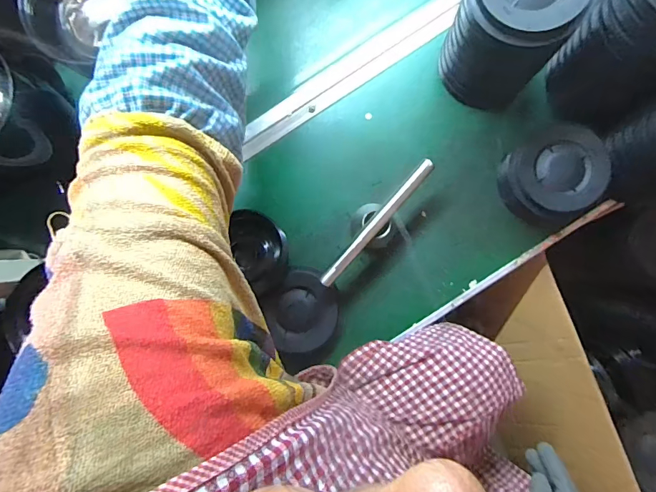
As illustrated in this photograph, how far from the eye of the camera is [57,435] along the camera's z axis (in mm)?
163

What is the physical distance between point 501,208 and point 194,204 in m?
0.439

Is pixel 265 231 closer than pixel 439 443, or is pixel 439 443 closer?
pixel 439 443

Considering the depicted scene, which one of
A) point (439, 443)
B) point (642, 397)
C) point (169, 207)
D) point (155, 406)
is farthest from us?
point (642, 397)

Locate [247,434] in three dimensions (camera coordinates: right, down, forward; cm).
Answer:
(-4.2, 9.9, 20.9)

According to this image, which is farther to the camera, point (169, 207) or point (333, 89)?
point (333, 89)

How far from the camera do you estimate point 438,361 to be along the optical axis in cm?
48.9

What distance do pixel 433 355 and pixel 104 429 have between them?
1.312 ft

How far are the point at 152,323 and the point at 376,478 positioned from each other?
0.205 m

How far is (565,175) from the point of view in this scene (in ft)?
1.629

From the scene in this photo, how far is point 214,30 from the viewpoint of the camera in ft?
1.017

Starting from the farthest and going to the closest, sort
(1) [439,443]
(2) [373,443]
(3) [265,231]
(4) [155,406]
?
1. (3) [265,231]
2. (1) [439,443]
3. (2) [373,443]
4. (4) [155,406]

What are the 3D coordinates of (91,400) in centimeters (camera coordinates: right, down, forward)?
(-10.2, 6.7, 17.2)

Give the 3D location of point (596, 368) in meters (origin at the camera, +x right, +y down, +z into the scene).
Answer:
(0.414, 0.189, 0.613)

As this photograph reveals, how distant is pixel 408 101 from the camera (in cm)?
55.6

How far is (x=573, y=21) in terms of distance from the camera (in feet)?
1.255

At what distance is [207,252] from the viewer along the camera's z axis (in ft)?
0.835

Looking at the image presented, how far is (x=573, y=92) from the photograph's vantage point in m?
0.578

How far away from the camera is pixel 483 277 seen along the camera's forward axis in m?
0.556

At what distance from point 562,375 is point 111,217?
2.057ft

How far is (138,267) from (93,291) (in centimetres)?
2.4

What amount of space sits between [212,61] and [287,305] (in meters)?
0.316
